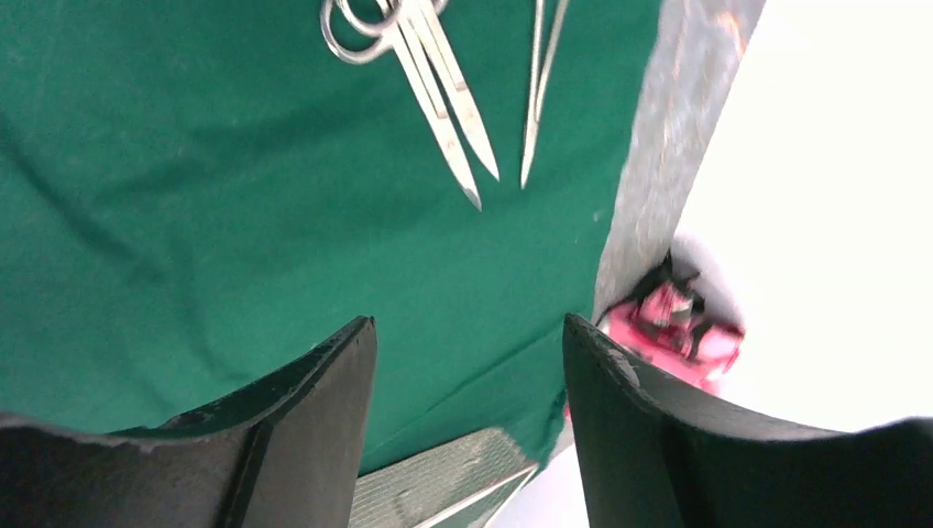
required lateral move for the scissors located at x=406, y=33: left
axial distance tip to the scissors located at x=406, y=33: 10.5 centimetres
